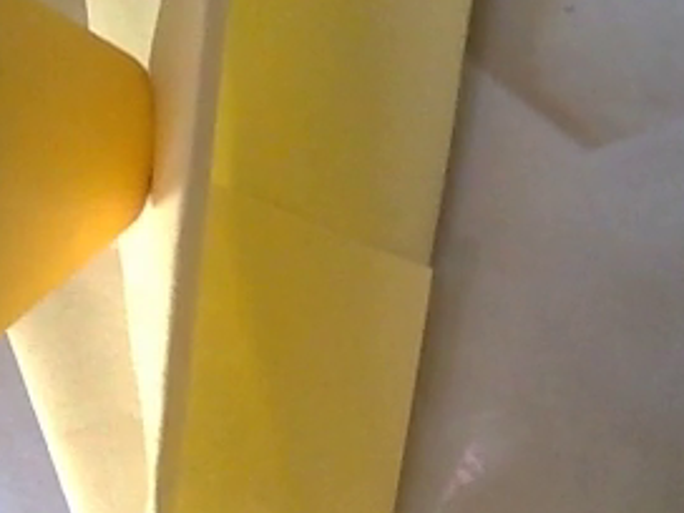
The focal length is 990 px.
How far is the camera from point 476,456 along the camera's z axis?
3.72 inches

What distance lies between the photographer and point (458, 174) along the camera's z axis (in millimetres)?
95

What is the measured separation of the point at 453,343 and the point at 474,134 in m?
0.020

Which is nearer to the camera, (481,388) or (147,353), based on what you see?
(481,388)

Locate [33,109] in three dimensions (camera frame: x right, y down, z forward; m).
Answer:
(-0.024, -0.012, 0.076)

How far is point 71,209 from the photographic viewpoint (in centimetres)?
8.3

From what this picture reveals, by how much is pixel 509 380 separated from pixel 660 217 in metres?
0.020

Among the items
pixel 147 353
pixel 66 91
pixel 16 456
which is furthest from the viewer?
pixel 16 456

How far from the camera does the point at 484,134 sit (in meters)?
0.093

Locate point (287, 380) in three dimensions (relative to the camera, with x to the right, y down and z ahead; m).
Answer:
(-0.005, 0.012, 0.097)

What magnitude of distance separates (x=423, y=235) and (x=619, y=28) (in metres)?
0.025

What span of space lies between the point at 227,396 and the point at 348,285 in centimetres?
1.6

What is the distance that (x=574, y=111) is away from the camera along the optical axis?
3.42 inches

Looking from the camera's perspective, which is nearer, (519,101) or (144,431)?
(519,101)

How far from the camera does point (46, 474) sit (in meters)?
0.142

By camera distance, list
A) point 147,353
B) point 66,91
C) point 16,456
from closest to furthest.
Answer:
point 66,91, point 147,353, point 16,456

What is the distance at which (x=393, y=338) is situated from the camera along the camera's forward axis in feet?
0.317

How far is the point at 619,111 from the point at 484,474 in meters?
0.035

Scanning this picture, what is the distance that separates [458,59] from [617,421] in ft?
0.114

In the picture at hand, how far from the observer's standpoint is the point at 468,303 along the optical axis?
94 millimetres

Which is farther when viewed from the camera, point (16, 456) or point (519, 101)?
point (16, 456)

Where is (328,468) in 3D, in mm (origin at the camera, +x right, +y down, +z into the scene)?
(-1, 21, 99)

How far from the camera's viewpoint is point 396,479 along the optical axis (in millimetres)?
99
